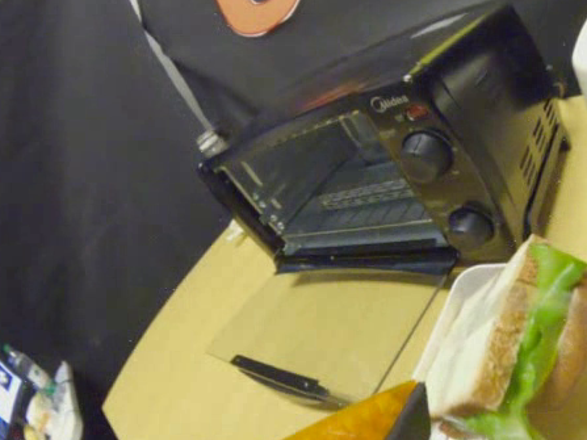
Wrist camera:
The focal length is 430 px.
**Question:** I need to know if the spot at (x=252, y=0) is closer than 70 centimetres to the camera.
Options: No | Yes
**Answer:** No

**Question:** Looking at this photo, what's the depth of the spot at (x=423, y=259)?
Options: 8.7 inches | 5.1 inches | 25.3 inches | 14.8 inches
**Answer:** 14.8 inches

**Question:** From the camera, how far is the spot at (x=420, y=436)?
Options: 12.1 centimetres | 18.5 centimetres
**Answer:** 12.1 centimetres

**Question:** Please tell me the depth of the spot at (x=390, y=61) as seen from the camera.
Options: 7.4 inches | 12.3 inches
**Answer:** 12.3 inches

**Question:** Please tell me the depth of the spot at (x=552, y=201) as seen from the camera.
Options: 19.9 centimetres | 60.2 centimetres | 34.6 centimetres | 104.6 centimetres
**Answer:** 34.6 centimetres

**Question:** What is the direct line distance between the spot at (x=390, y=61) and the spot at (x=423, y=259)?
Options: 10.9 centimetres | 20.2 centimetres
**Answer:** 20.2 centimetres

